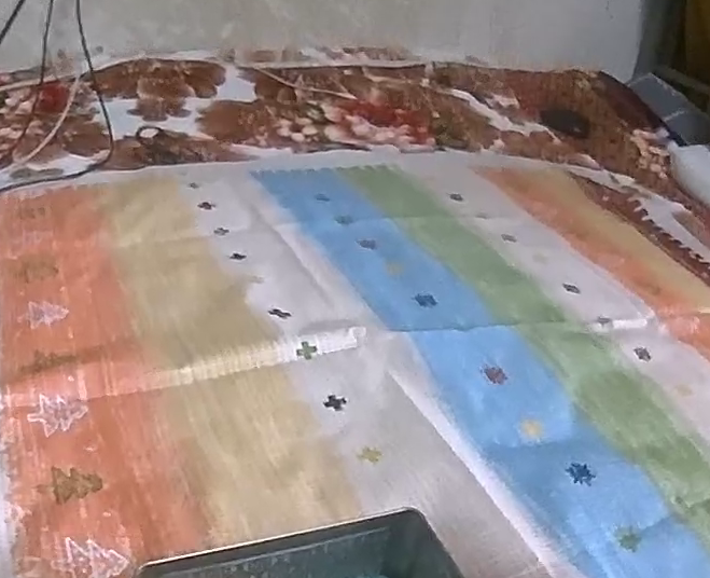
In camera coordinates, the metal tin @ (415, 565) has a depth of 0.306 metres.
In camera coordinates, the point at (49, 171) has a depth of 0.773 metres.
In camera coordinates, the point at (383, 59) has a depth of 1.201 metres.
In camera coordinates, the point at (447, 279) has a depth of 0.654 metres.
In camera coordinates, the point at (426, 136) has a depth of 1.048 metres.
